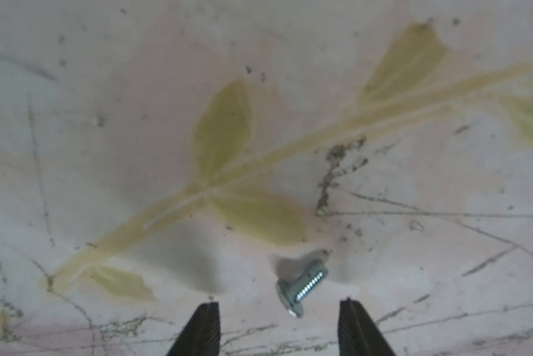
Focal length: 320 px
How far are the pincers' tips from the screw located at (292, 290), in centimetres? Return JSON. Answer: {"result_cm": 1}
